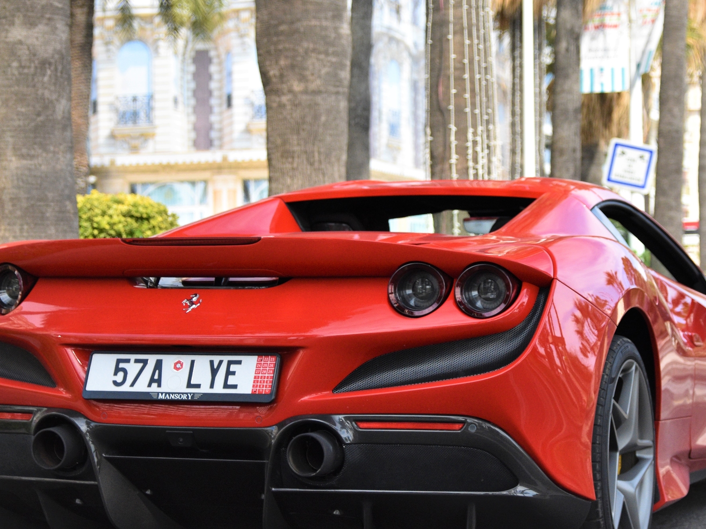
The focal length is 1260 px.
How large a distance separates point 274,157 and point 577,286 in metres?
4.98

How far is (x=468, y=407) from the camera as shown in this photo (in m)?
3.38

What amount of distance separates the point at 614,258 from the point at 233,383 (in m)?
1.32

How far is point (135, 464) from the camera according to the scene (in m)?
3.64

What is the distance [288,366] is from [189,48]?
36060mm

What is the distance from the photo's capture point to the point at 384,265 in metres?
3.49

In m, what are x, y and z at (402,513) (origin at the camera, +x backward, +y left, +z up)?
(-3.48, -0.14, -0.69)

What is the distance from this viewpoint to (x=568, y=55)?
54.6ft

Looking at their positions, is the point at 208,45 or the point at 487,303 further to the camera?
the point at 208,45

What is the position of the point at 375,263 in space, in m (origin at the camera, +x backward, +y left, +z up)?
(-3.49, -0.06, 0.00)

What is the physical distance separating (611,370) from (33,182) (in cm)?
507

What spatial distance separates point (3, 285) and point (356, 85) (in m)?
14.7

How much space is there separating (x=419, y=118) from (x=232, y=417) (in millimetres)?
37893

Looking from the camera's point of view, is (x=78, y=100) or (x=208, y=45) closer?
(x=78, y=100)

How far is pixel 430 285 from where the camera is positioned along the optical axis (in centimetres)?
349

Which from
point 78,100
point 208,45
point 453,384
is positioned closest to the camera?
point 453,384

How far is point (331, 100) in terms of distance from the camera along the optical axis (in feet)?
27.1

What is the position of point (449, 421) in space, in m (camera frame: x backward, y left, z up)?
(-3.38, -0.26, -0.42)

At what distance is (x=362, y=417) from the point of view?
3.41 meters

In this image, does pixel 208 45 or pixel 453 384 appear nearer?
pixel 453 384

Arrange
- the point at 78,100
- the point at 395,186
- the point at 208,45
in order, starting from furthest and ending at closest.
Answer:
the point at 208,45
the point at 78,100
the point at 395,186

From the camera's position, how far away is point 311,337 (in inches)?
136

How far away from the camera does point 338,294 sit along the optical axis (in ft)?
11.6
